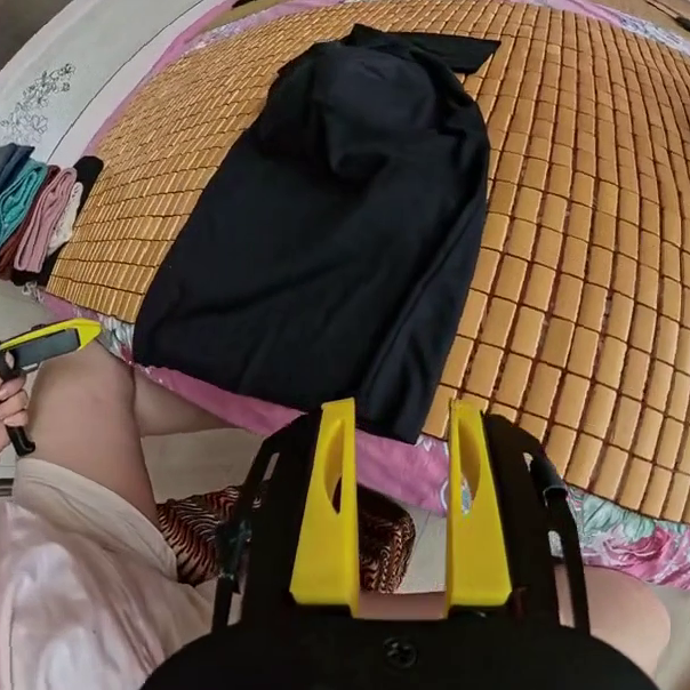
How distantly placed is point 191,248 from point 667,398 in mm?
443

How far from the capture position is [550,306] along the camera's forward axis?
0.622 ft

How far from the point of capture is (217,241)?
30.9 centimetres

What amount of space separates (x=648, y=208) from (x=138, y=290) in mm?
514

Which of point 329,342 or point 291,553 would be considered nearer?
point 291,553

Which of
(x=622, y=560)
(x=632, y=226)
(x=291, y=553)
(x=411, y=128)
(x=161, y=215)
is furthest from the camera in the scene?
(x=161, y=215)

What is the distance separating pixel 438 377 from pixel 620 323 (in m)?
0.138

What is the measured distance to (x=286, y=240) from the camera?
27.5 cm

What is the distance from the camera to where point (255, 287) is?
0.899 ft

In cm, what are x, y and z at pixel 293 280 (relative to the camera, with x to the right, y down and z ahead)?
(-4.3, -5.2, 26.1)

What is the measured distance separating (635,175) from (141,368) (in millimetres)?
557

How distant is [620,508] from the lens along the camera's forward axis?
14.1 cm

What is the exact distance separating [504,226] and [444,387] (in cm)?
13.0

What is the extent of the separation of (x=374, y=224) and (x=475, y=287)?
95 mm

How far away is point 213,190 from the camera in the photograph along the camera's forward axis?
33.6 centimetres

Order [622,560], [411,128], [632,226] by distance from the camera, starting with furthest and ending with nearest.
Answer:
1. [411,128]
2. [632,226]
3. [622,560]

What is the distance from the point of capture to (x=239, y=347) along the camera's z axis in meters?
0.266

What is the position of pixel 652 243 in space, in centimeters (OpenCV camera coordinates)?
(23.2, -9.4, 17.1)

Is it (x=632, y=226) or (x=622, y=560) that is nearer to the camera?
(x=622, y=560)

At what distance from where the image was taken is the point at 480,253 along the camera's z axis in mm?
216

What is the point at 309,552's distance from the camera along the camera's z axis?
0.198ft

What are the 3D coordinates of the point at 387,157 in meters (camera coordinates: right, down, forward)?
(0.032, -0.170, 0.265)

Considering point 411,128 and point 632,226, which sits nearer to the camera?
point 632,226
